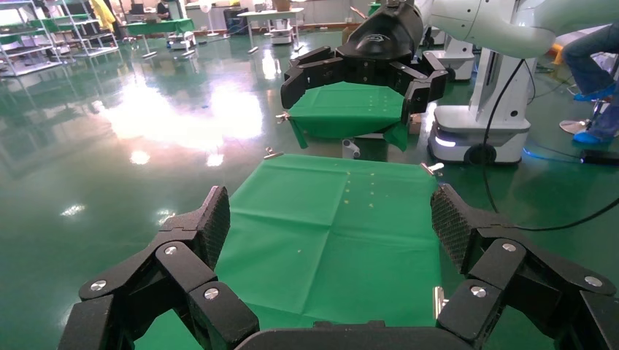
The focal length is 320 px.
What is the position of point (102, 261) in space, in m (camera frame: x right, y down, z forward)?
(-1.212, 0.482, 1.837)

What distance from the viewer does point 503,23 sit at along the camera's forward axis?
1.675ft

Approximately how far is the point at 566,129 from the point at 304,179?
2.922 m

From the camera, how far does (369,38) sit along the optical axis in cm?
33.5

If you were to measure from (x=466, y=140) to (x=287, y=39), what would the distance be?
18.707 ft

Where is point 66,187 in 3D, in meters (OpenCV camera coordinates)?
(-1.916, 0.064, 2.468)

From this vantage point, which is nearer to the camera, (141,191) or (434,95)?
(434,95)

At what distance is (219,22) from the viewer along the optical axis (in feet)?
25.188

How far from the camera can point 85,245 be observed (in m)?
1.938

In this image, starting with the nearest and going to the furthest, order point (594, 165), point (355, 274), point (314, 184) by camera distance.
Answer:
point (355, 274), point (314, 184), point (594, 165)

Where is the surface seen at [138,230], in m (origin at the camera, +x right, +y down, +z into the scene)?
(-1.120, 0.334, 2.058)

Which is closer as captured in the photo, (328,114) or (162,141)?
(328,114)

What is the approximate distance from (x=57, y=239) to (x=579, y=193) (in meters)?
3.319

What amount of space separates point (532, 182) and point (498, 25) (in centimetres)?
201.7

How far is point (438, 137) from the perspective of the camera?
2371 millimetres

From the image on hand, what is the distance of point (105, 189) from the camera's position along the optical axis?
242.8 cm

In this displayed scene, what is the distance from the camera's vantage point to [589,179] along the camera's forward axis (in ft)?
7.050

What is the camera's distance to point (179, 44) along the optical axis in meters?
7.181

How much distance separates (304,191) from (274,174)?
138mm

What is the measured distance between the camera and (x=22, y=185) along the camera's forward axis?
97.82 inches

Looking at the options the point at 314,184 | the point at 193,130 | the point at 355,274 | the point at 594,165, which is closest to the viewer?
the point at 355,274

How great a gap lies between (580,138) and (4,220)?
4.346 meters

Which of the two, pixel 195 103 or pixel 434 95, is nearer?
pixel 434 95
